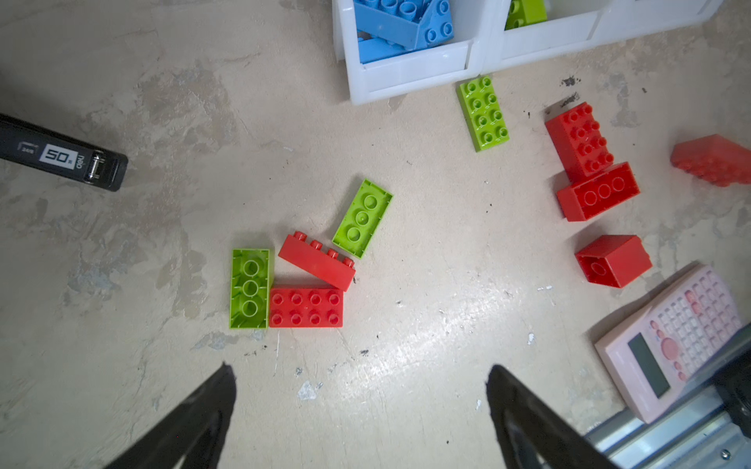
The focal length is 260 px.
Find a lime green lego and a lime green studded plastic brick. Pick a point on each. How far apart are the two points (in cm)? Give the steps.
Lime green lego: pixel (371, 201), depth: about 24.8 cm
Lime green studded plastic brick: pixel (251, 261), depth: about 22.9 cm
Gap across the image: about 11.7 cm
Depth gap = 24.8 - 22.9 = 1.9 cm
Straight-line distance = sqrt(gap across the image^2 + depth gap^2) = sqrt(11.7^2 + 1.9^2) = 11.9 cm
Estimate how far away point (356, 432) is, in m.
0.25
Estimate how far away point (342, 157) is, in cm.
25.4
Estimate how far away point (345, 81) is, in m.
0.26
